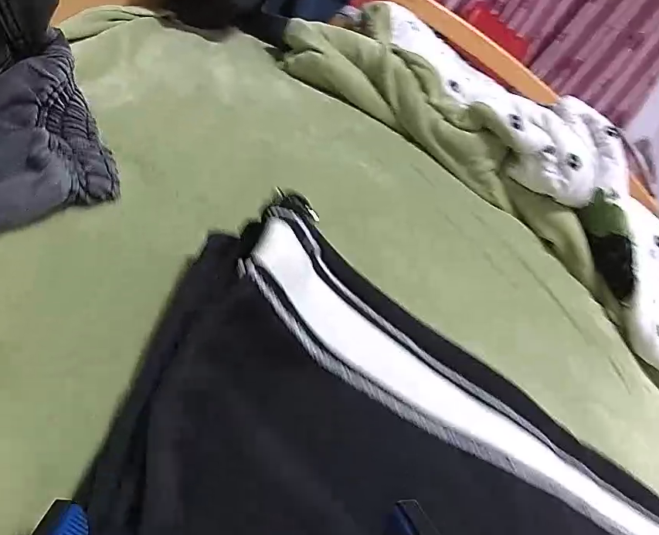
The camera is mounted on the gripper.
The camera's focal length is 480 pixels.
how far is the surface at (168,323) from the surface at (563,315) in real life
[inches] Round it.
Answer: About 23 in apart.
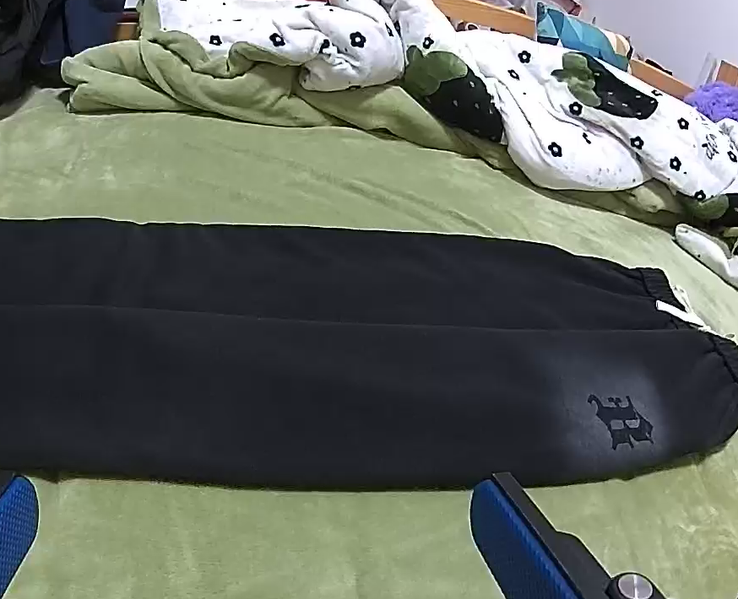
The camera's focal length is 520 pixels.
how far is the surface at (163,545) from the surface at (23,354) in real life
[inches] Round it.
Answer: About 7 in apart.
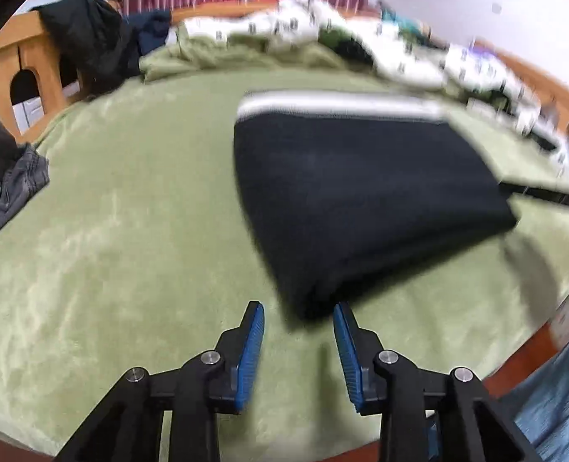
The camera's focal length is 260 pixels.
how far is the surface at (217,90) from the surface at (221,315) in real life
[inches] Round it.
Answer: About 21 in apart.
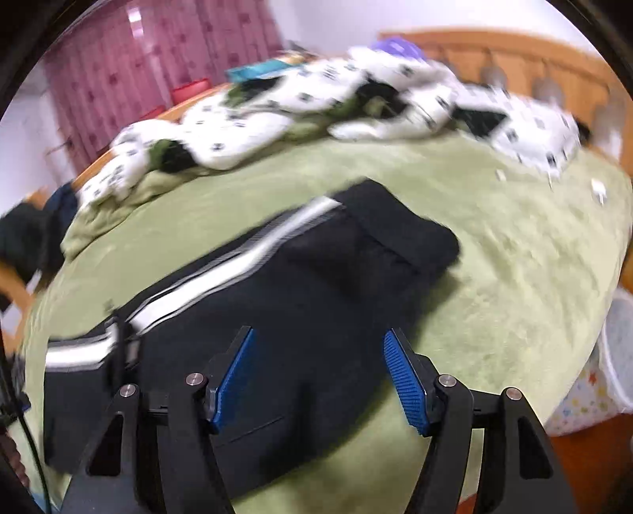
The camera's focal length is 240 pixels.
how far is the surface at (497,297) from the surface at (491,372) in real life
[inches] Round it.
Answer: About 3 in apart.
